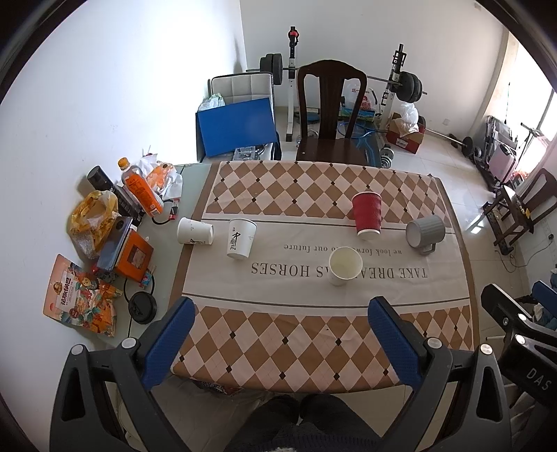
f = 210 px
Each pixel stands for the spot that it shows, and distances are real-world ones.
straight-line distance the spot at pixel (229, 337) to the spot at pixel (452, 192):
225.5 cm.
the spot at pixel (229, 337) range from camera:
44.4 cm.
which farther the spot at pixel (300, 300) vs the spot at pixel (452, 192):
The spot at pixel (452, 192).
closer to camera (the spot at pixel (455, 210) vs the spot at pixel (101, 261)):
The spot at pixel (101, 261).
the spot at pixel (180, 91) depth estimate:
79.1 cm.
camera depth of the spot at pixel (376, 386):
36.3 cm.
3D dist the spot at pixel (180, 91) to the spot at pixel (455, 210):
226.6 cm.
